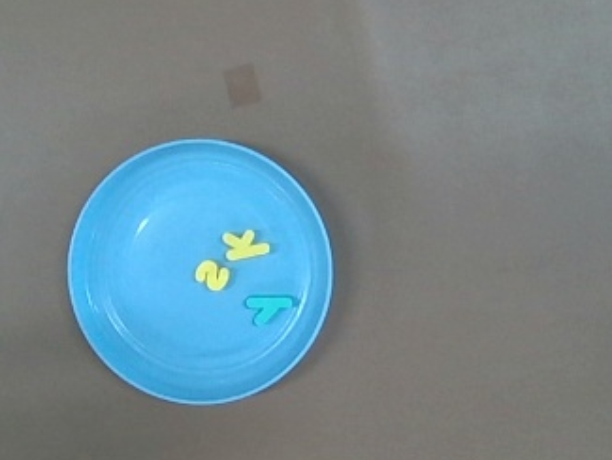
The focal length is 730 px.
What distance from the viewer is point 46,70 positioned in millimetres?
554

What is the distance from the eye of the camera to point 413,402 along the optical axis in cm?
57.0

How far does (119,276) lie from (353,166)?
0.647ft

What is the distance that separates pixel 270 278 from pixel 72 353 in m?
0.168

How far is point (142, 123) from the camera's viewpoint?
55.7cm

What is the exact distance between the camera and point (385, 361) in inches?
22.37

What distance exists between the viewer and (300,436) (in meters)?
0.573

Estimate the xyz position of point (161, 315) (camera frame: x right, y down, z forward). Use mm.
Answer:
(-112, 66, 561)

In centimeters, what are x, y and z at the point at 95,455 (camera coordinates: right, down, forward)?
(-16.7, 17.8, 57.6)

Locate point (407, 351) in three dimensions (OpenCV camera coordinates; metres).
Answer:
(0.077, 0.093, 0.568)

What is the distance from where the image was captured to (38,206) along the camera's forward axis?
56.2cm

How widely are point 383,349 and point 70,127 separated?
0.973ft

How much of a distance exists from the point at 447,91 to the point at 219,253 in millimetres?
212

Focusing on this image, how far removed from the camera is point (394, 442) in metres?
0.573

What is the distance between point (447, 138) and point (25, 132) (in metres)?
0.326

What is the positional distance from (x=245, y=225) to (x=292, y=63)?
12.8 cm

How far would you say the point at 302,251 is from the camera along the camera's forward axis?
553mm

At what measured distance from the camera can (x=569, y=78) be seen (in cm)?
55.2
